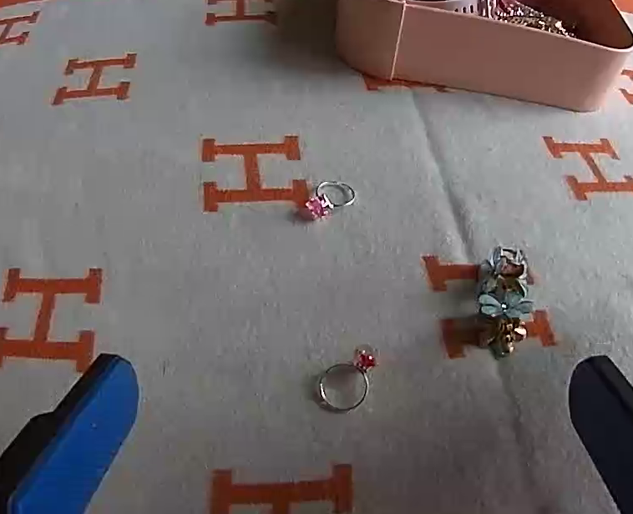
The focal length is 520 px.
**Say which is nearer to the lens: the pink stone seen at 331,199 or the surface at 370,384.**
the surface at 370,384

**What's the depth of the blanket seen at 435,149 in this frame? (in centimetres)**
23.5 cm

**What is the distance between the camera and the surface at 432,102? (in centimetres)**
25.5 cm

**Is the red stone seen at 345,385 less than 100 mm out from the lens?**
nope

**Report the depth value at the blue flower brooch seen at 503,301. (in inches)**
7.0 in

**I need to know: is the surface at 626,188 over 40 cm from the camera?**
nope

